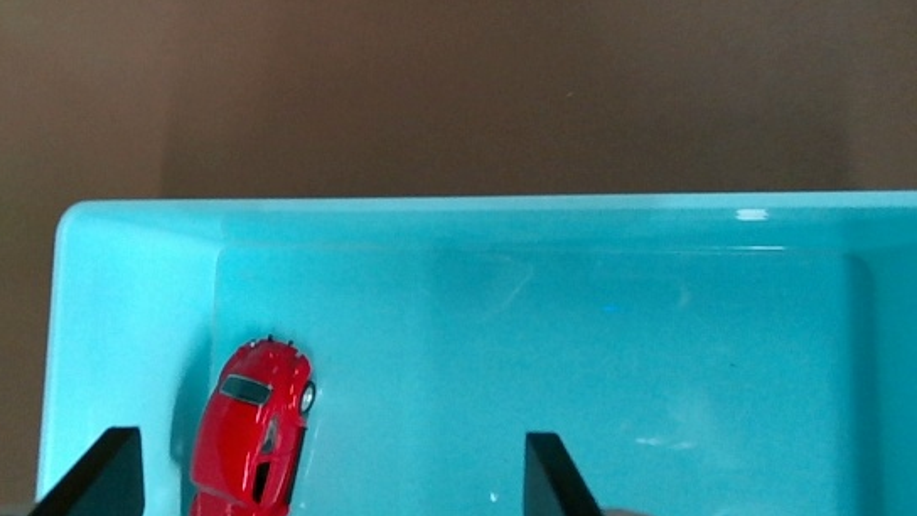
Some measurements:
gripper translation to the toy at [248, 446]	2.0 inches to the left / 2.6 inches down / 5.2 inches forward
